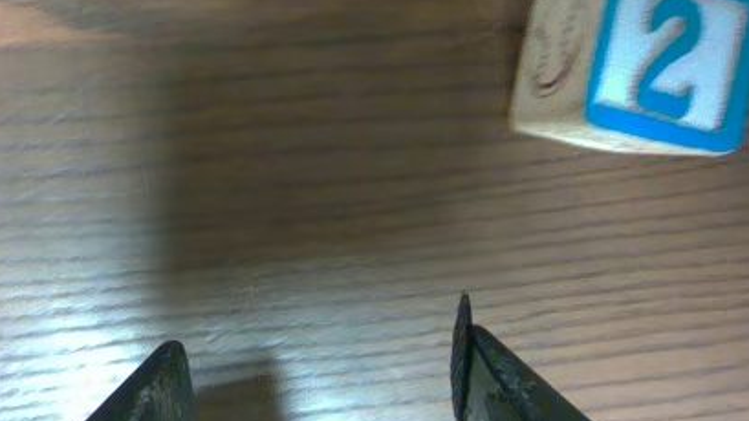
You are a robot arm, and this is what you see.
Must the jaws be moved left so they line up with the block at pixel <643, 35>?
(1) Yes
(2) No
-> 2
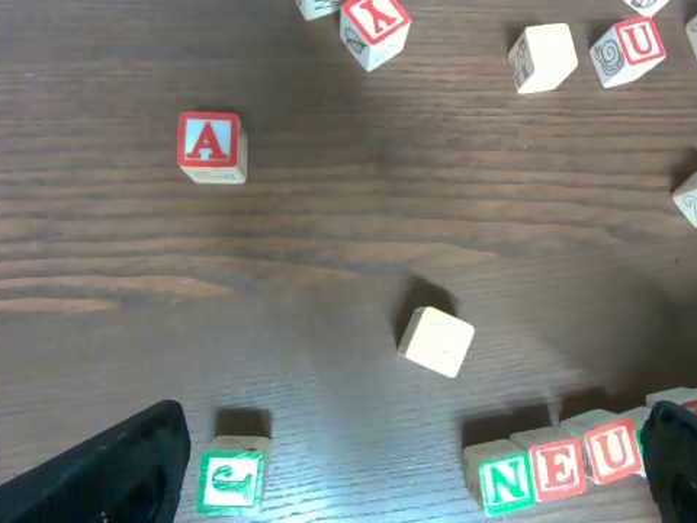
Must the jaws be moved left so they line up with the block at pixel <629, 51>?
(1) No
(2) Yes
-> 1
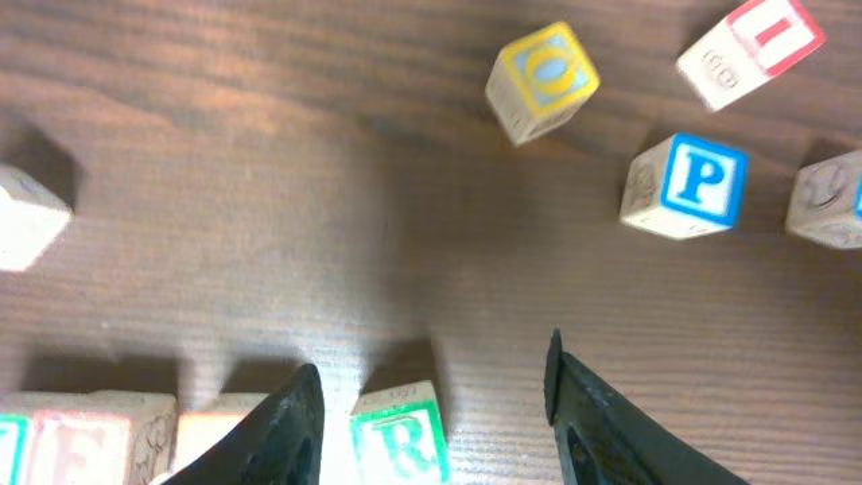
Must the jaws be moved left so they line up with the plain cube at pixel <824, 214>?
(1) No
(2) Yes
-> 1
